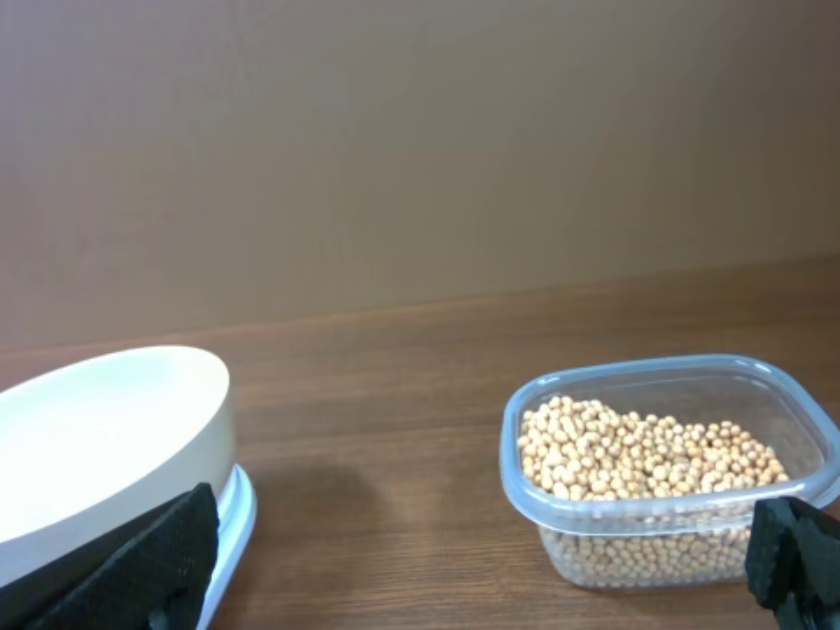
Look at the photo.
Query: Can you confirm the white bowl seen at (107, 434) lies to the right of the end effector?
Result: No
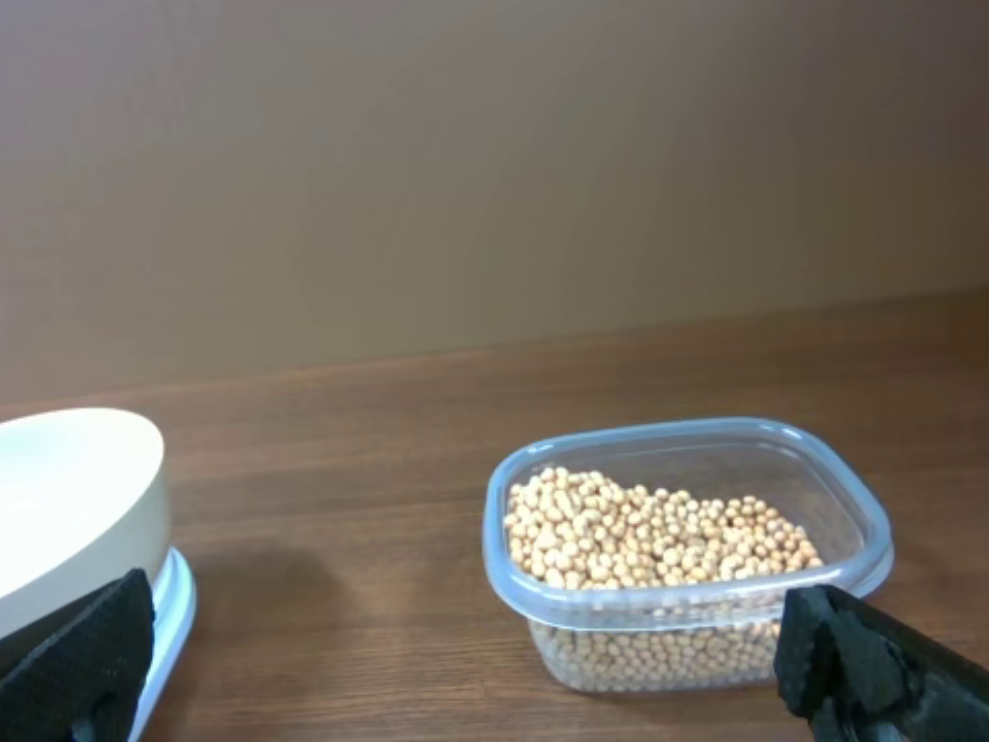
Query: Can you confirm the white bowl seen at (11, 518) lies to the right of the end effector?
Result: No
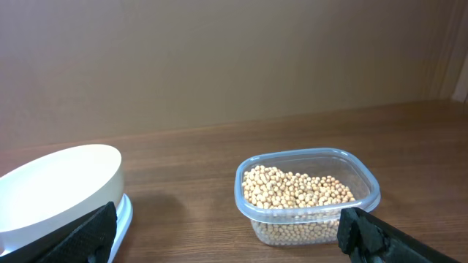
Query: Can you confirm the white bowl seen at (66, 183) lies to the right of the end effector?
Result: No
